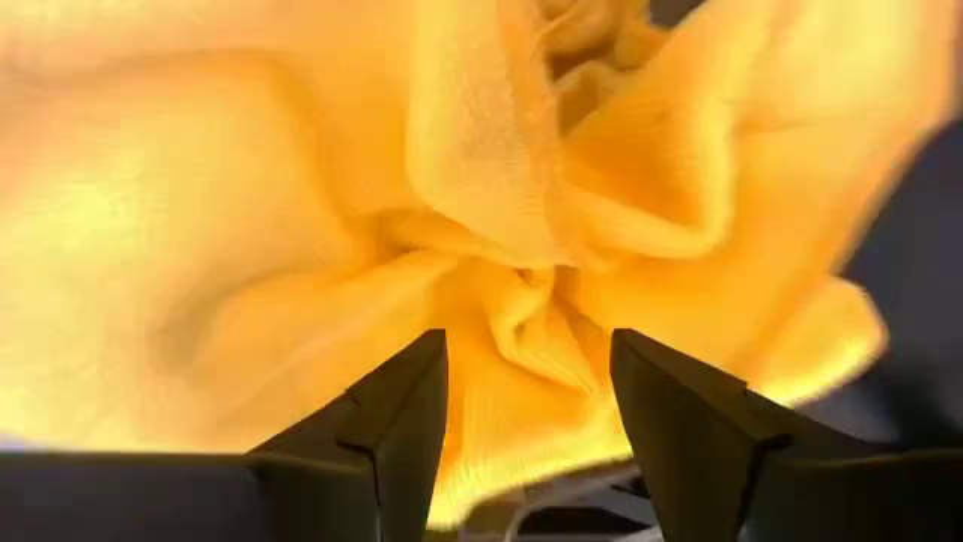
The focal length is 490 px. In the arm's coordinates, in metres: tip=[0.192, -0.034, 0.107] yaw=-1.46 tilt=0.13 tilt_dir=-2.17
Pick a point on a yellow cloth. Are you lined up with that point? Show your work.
Yellow cloth: pixel (316, 178)
Going straight down, the gripper lands at: (509, 294)
Error right in the picture ≈ -0.055 m
Error up in the picture ≈ 0.029 m
Picture right, in the arm's axes = (cos(yaw), sin(yaw)) = (cos(-1.46), sin(-1.46)) = (0.111, -0.994)
Picture up, in the arm's axes = (-sin(yaw), cos(yaw)) = (0.994, 0.111)
Move = error right × picture right + error up × picture up = -0.055 × (0.111, -0.994) + 0.029 × (0.994, 0.111) = (0.023, 0.058) m
Goal = tip + move = (0.192, -0.034) + (0.023, 0.058) = (0.215, 0.024) m
Length of the move = √(0.023² + 0.058²) = 0.062 m
Lined up (within 0.02 m)? 0.062 ≥ 0.02, so no
